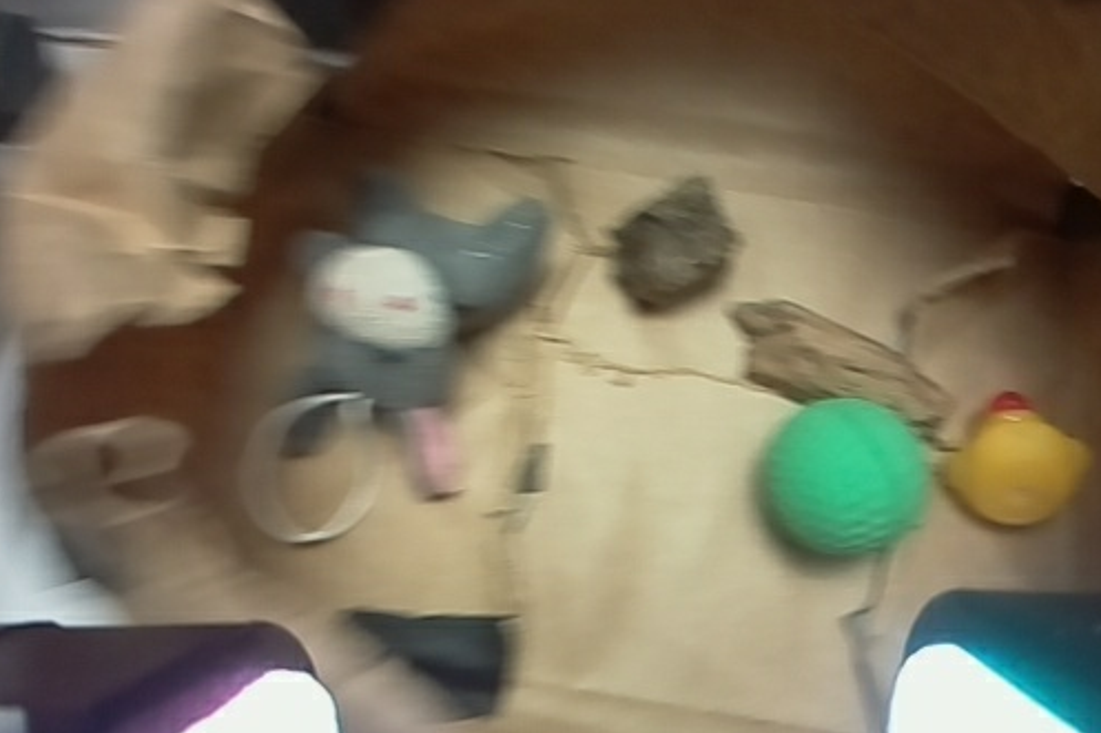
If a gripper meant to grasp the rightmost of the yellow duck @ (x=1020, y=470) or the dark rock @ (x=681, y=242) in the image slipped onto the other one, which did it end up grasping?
The dark rock.
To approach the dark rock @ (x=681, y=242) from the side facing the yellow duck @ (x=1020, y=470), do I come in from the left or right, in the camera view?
Right.
